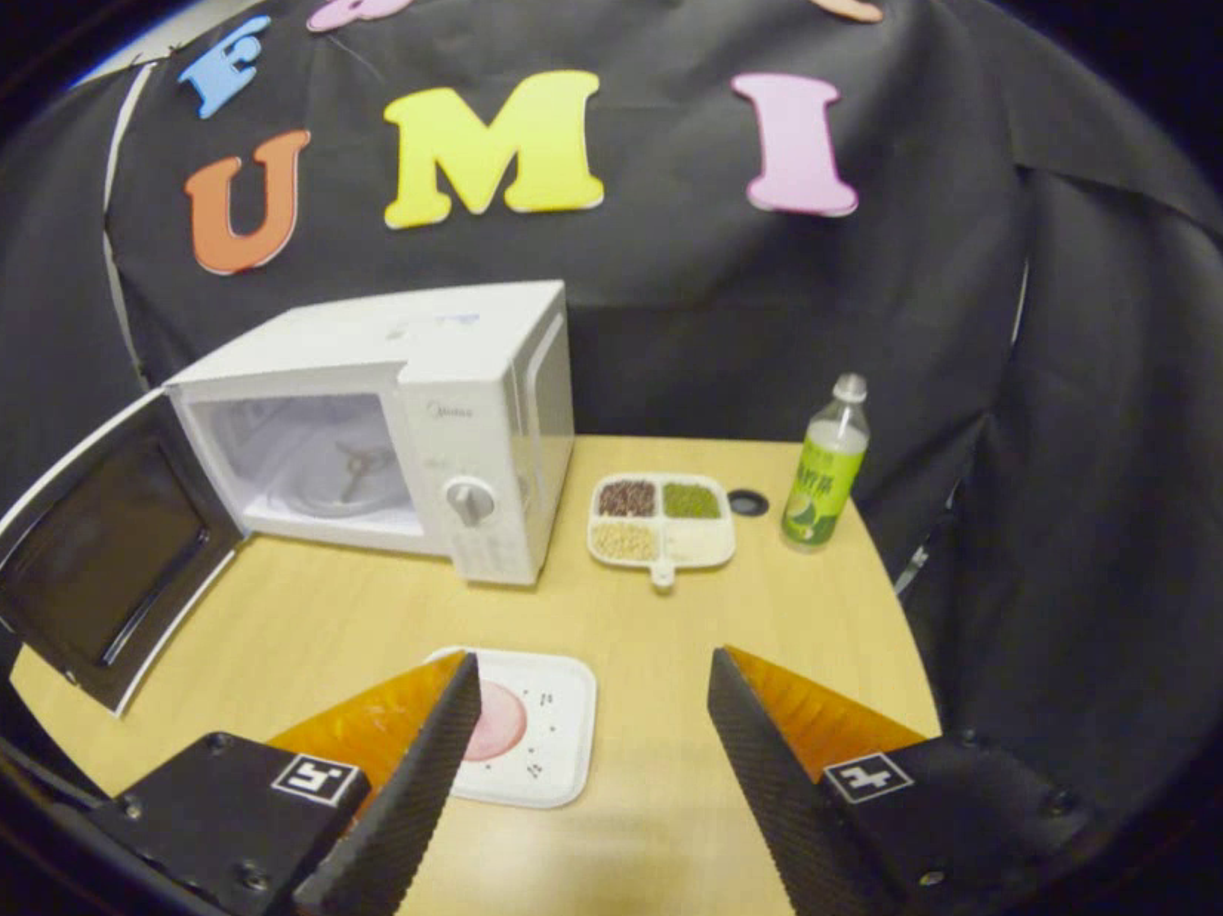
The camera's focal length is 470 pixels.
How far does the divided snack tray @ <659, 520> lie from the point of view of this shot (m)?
~0.520 metres
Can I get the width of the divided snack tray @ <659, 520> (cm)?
~16.1 centimetres
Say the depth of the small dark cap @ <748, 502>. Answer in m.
~0.547 metres
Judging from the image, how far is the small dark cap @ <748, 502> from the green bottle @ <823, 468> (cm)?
~16.2 centimetres
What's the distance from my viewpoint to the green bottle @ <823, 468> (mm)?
~392 millimetres
